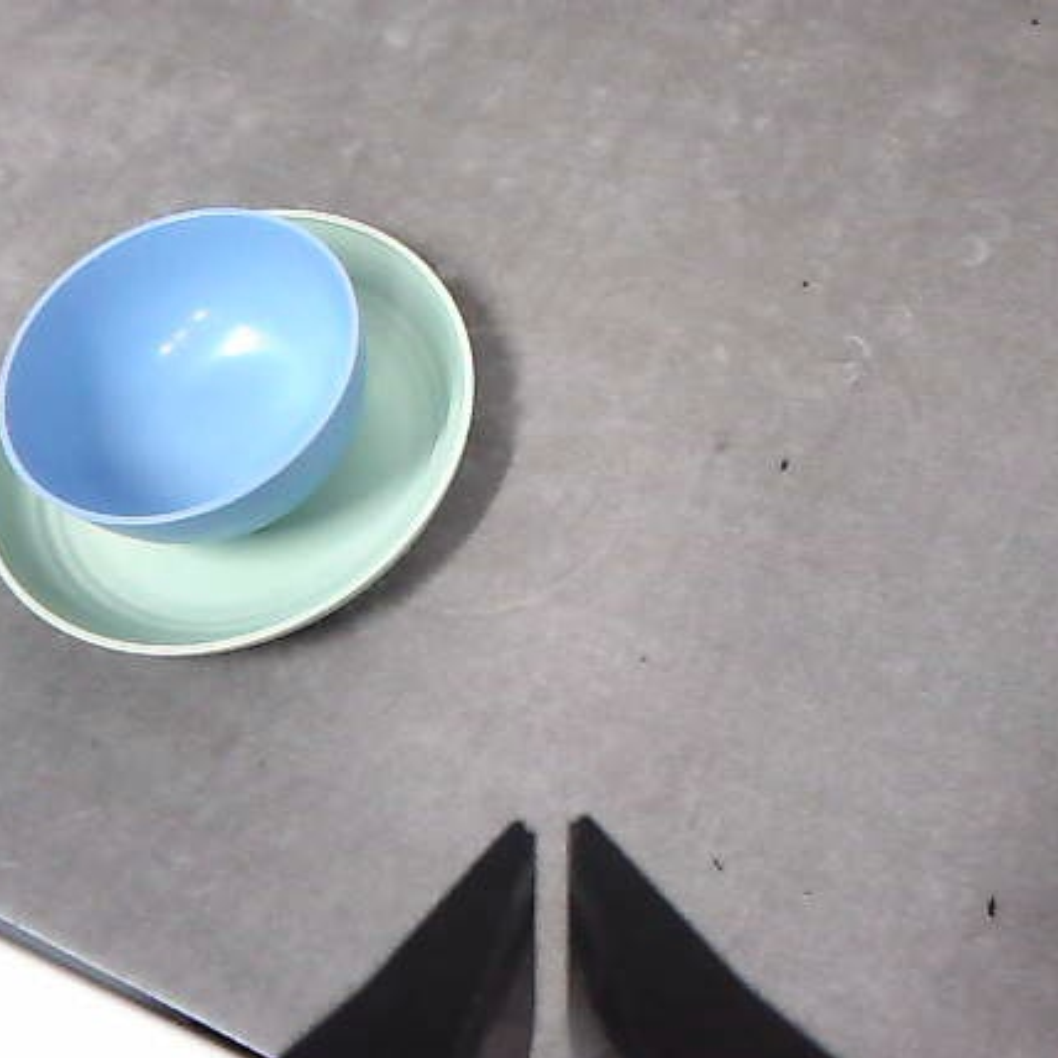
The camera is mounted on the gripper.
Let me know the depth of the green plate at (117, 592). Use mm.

approx. 432 mm

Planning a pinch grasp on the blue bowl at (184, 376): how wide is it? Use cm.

approx. 13.6 cm

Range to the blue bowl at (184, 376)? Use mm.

approx. 451 mm

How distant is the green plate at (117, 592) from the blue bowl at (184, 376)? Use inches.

approx. 3.6 in

